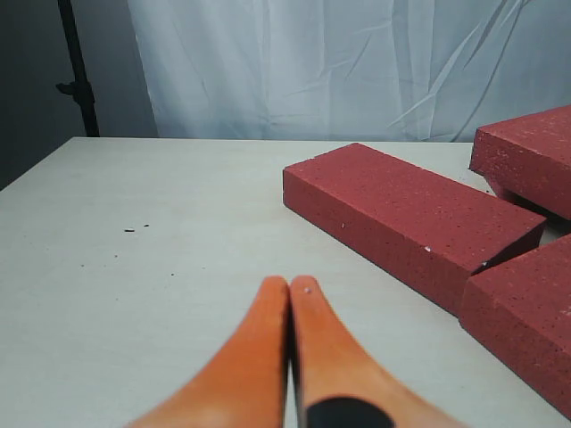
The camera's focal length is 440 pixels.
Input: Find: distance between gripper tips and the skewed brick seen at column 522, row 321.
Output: ~24.6 cm
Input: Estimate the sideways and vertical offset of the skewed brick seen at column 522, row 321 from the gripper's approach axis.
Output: 15.9 cm right, then 11.4 cm down
